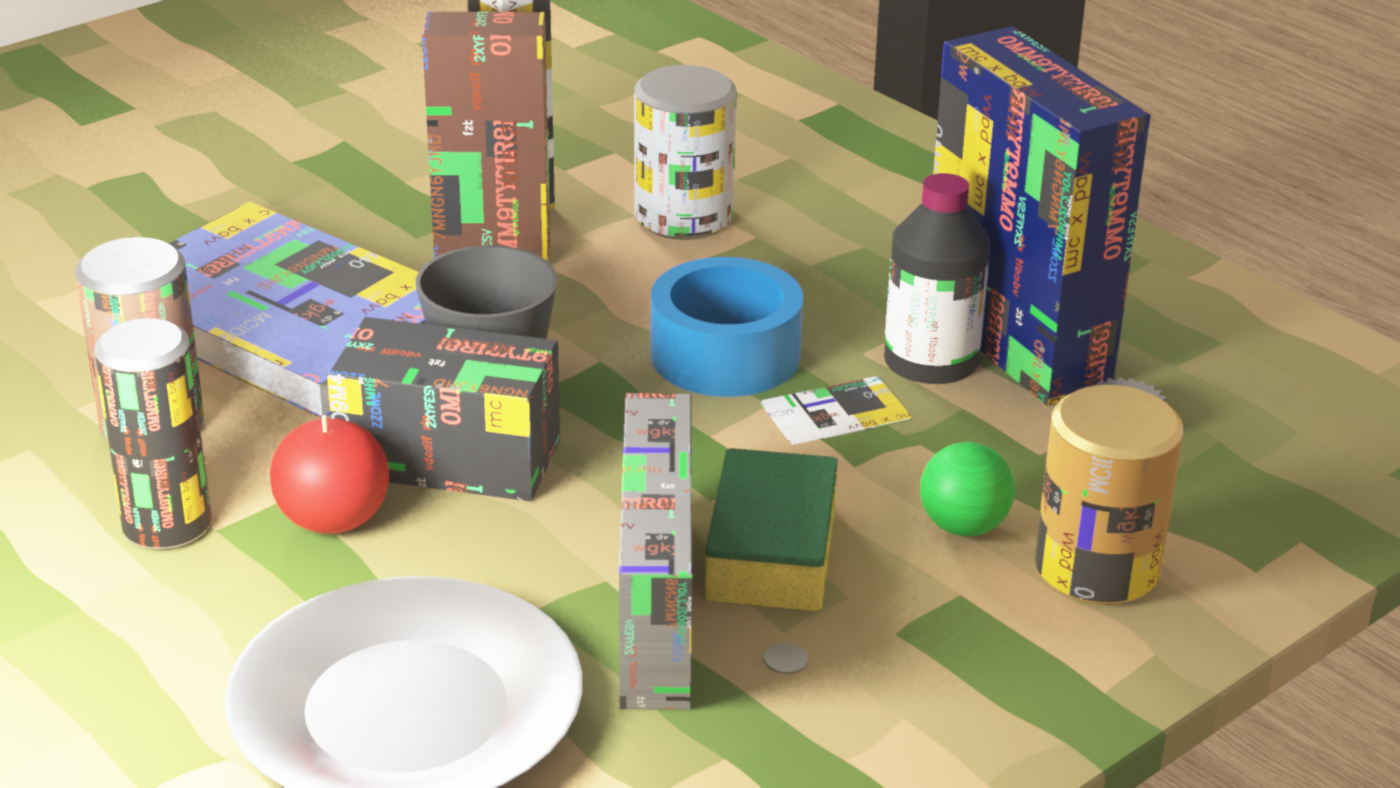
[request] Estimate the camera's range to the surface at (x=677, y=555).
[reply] 1.21 meters
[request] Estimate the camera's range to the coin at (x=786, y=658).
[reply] 1.28 meters
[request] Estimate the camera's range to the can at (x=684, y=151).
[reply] 1.64 meters
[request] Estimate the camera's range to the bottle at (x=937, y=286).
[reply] 1.48 meters
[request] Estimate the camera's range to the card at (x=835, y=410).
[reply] 1.49 meters
